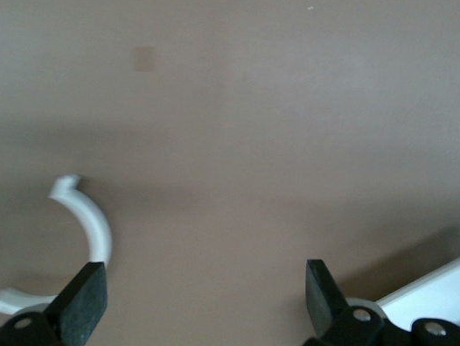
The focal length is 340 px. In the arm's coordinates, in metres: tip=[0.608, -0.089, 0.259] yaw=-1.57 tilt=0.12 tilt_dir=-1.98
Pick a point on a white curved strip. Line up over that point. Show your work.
White curved strip: at (8, 301)
Going straight down, the gripper lands at: (198, 160)
Gap right in the picture ≈ -0.240 m
Gap up in the picture ≈ -0.164 m
Picture right, in the arm's axes = (cos(yaw), sin(yaw)) = (cos(-1.57), sin(-1.57)) = (0.001, -1.000)
Picture up, in the arm's axes = (-sin(yaw), cos(yaw)) = (1.000, 0.001)
Move = gap right * picture right + gap up * picture up = -0.240 * (0.001, -1.000) + (-0.164) * (1.000, 0.001) = (-0.164, 0.240) m
New position = tip + move = (0.608, -0.089) + (-0.164, 0.240) = (0.444, 0.151) m
Distance to move = sqrt((-0.164)^2 + 0.240^2) = 0.291 m
Lined up already (within 0.02 m)? 0.291 >= 0.02, so no
